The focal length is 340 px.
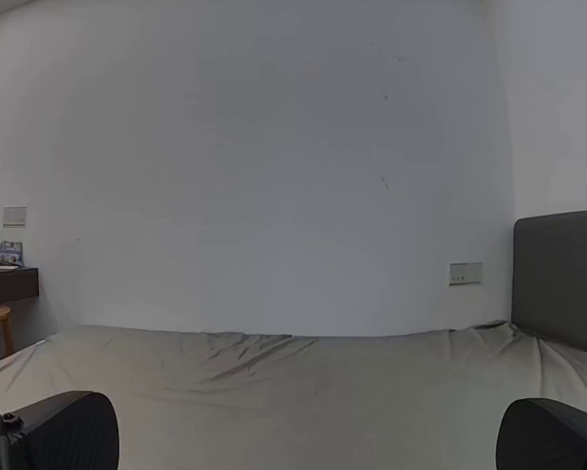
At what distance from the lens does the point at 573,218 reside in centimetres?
95.2

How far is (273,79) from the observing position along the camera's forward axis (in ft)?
4.54

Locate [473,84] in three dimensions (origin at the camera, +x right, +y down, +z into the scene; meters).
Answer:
(0.888, -0.753, 1.407)

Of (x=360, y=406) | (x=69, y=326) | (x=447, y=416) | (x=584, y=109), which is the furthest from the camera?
(x=69, y=326)

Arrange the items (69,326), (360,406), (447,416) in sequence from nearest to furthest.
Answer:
(447,416) → (360,406) → (69,326)

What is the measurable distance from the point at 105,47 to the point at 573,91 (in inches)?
84.11

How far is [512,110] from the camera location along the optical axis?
1.36 meters

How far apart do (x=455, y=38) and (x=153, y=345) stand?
1.98m

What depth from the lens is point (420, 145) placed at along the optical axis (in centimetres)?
139.2

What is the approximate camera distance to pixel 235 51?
1.38 m

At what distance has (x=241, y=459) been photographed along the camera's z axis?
1.725 feet

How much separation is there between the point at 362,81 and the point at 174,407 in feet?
4.69

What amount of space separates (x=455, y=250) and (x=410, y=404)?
861mm

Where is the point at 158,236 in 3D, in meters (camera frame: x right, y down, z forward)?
(-0.571, 0.006, 1.353)

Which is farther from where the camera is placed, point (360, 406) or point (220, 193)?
point (220, 193)

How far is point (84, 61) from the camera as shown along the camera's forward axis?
1359 mm

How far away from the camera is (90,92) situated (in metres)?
1.36

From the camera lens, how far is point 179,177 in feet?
4.47

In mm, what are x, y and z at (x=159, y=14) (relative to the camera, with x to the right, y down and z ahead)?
(-689, -1104, 1379)

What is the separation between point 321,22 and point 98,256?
1.49 metres

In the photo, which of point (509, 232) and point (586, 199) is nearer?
point (586, 199)

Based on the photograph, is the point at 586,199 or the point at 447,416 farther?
the point at 586,199

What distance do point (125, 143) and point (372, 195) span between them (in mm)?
1113
